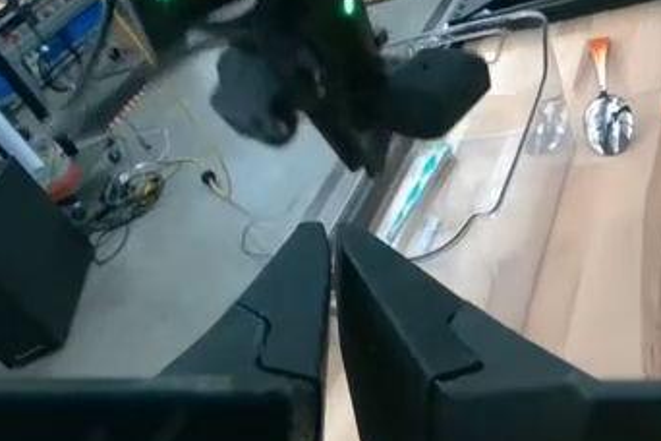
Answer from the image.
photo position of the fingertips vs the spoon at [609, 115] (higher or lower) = lower
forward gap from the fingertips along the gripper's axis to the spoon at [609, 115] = 0.36 metres
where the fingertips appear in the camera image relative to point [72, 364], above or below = above
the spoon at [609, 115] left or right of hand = right
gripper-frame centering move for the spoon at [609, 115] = 0.25 metres right / 0.09 metres down
